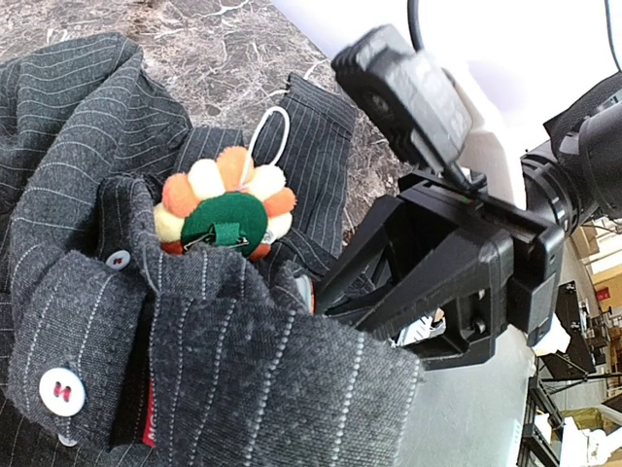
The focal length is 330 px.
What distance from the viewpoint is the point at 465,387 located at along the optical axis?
16.07 inches

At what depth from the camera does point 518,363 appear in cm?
55.3

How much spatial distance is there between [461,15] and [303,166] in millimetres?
378

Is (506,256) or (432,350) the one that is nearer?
(506,256)

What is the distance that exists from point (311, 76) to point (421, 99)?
1.346ft

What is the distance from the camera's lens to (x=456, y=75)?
0.099 metres

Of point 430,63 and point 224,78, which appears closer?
point 430,63

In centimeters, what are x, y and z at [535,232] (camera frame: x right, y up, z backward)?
(8.9, 0.0, -10.8)

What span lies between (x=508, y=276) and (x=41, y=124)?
0.261 metres

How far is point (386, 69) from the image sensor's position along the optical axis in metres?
0.092

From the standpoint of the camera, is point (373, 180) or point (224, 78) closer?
point (224, 78)

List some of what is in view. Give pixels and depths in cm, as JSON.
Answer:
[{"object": "brooch", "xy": [225, 211], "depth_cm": 13.9}]

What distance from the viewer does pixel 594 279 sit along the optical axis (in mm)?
4162

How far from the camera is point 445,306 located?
13.5cm

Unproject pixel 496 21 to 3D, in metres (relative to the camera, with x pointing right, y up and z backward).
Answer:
(0.304, 0.335, -0.400)

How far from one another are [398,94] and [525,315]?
101 millimetres

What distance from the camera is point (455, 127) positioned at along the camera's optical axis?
10.6 cm

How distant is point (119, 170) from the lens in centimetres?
19.2
